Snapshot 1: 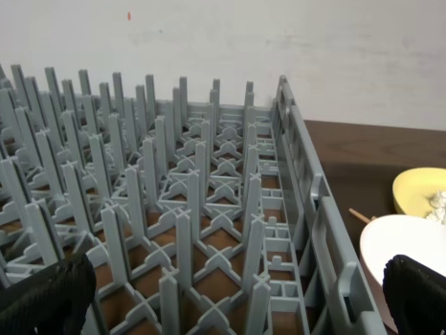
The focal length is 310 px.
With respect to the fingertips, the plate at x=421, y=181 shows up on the right side of the frame.
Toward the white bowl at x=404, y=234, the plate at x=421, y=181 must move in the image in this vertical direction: down.
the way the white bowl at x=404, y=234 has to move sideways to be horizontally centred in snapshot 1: left.
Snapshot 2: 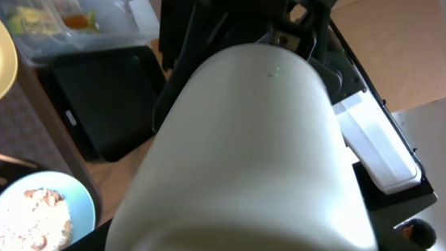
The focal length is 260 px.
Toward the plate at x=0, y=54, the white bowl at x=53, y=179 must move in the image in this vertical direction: up.
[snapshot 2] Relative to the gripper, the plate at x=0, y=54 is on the left.
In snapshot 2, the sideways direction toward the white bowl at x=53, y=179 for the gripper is left.
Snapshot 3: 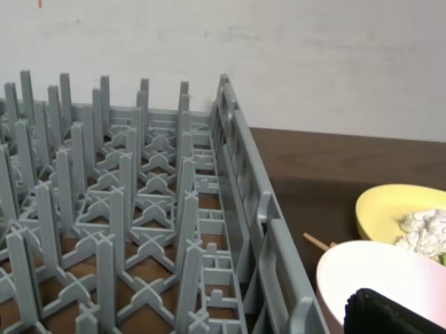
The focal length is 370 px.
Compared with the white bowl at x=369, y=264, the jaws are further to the left in the image.
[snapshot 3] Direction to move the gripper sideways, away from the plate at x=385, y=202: left.
